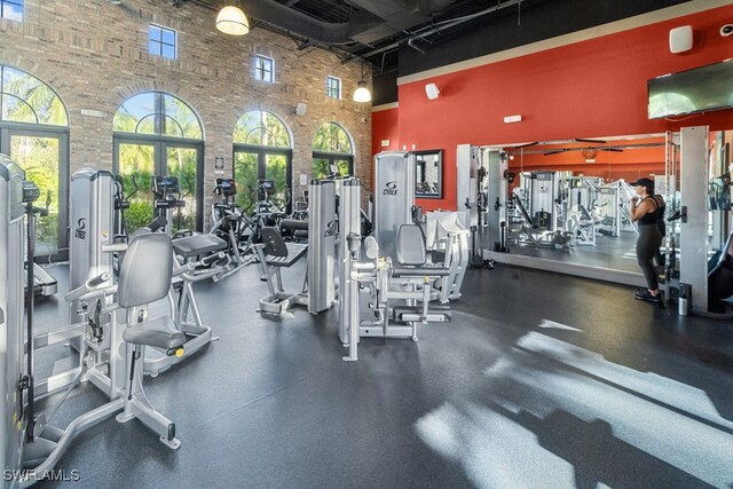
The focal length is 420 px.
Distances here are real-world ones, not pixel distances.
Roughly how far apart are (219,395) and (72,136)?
258 inches

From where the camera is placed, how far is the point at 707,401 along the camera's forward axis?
2.75 metres

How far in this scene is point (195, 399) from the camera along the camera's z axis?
2748 mm

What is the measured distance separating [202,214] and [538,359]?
297 inches

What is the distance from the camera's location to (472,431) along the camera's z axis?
2398 millimetres

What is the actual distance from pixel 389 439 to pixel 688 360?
271 cm

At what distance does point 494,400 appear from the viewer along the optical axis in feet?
9.06

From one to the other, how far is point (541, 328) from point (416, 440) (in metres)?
2.45

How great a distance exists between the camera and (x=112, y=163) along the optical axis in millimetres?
7688

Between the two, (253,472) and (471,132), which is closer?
(253,472)

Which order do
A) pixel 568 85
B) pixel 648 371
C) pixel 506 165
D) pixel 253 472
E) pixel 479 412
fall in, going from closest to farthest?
pixel 253 472 < pixel 479 412 < pixel 648 371 < pixel 568 85 < pixel 506 165

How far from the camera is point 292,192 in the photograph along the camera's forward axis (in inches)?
416

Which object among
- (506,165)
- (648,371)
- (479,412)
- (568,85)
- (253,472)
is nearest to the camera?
(253,472)

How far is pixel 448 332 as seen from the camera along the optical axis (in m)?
4.09

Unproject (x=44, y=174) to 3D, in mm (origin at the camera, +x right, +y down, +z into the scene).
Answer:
(-5390, -1168, 7066)

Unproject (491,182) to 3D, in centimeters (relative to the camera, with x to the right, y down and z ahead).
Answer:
(241, -119, 812)

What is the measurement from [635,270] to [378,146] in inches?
309

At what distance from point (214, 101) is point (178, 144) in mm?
1251

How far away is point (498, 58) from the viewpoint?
7.86 meters

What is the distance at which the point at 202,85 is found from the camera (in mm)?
8727

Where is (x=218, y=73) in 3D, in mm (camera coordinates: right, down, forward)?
(-3150, -3624, 8977)

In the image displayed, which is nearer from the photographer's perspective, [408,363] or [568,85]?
[408,363]

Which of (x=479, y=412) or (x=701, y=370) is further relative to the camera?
(x=701, y=370)
